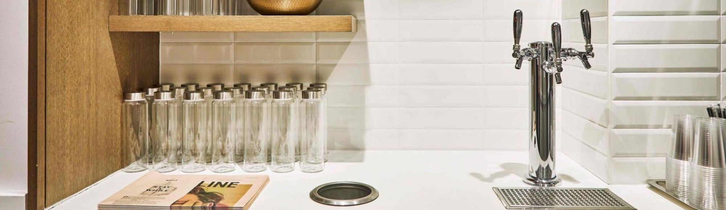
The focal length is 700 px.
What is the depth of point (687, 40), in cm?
174.1
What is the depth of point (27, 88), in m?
1.564
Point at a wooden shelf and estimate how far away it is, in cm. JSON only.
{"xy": [232, 24], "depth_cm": 185.5}
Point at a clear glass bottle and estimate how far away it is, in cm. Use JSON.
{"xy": [312, 132], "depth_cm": 196.1}
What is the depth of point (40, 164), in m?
1.583
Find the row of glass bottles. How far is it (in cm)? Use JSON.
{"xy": [225, 128], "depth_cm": 195.1}
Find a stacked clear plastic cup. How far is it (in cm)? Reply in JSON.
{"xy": [680, 155], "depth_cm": 163.7}
